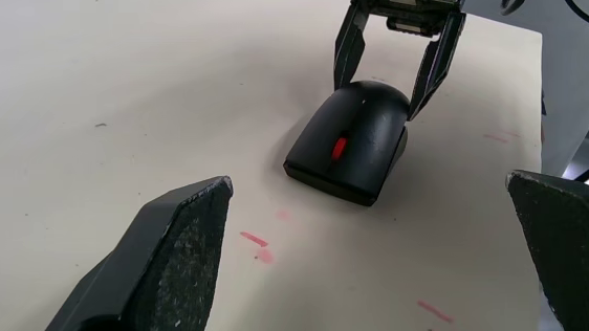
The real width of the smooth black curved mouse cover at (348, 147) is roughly 2 inches.
